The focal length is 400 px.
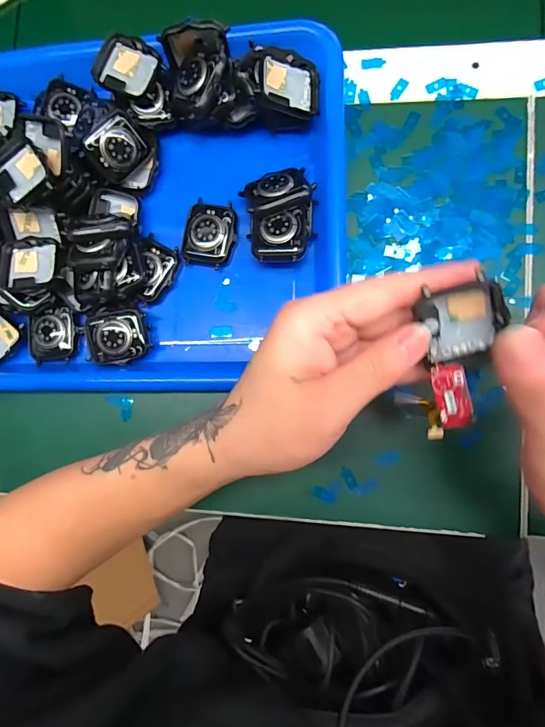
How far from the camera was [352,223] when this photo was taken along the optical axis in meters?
0.285

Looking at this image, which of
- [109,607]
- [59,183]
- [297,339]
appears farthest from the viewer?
[109,607]

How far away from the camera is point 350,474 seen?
0.280m

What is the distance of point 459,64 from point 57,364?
1.194 ft

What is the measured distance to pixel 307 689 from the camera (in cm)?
31.5

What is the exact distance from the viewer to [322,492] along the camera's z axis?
11.08 inches

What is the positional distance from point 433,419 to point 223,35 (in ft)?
0.914

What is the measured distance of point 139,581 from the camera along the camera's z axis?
0.935 m

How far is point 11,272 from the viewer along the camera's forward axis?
0.285 meters

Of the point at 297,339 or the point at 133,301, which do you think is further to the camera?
the point at 133,301

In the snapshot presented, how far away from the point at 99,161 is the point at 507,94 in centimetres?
28.8

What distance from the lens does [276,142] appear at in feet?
0.984

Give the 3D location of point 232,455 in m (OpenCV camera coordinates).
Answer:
(-0.019, 0.044, 0.192)

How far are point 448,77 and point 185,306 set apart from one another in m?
0.249

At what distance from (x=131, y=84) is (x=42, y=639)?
37.4cm

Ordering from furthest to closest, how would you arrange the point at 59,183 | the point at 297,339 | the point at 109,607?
the point at 109,607, the point at 59,183, the point at 297,339

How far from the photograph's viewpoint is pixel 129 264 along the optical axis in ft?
0.919

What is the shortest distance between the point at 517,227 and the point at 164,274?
24.9 cm

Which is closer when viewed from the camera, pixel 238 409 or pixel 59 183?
pixel 238 409

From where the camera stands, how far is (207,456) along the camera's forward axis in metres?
0.199

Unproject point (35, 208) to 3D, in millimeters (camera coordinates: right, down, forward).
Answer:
(-165, -108, 279)

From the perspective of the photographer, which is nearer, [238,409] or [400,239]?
[238,409]

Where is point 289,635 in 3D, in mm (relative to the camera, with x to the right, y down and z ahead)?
(15, 240, 353)
